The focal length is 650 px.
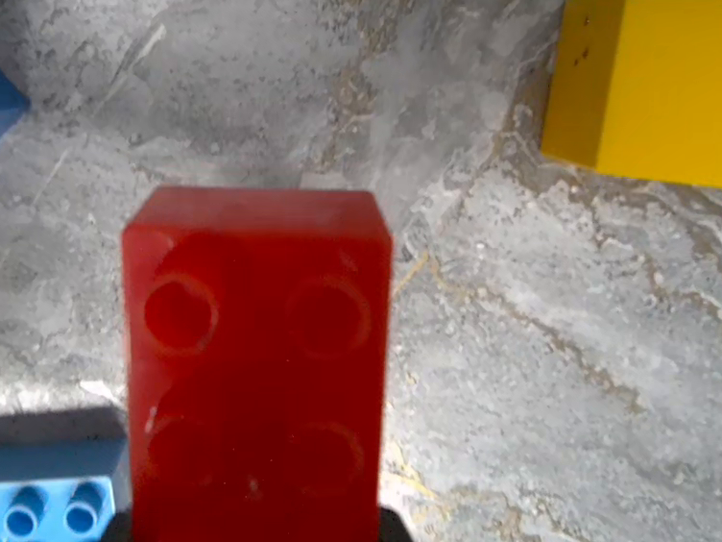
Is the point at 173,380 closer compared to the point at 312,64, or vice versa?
the point at 173,380

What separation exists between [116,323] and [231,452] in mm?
113

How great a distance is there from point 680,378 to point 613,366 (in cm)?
1.9

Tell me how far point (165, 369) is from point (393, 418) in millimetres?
125

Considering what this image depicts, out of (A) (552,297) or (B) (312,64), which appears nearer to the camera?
(B) (312,64)

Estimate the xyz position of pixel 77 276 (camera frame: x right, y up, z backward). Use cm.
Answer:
(-8.1, -0.1, -17.4)

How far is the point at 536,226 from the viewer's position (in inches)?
7.30

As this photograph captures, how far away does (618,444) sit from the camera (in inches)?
8.07

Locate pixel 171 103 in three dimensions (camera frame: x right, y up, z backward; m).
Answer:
(-0.052, 0.042, -0.165)

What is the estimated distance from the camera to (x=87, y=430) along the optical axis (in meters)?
0.187

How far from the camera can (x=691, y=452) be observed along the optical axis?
20.8 cm

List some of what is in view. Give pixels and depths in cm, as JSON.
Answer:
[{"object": "red oblong brick", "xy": [257, 340], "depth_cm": 7.7}]

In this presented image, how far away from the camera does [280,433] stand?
80mm

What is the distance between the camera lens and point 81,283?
17.5 cm

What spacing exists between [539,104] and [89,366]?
142mm

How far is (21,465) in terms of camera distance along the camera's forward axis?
17.6 centimetres

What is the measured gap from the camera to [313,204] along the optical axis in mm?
85

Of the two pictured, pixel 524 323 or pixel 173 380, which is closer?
pixel 173 380
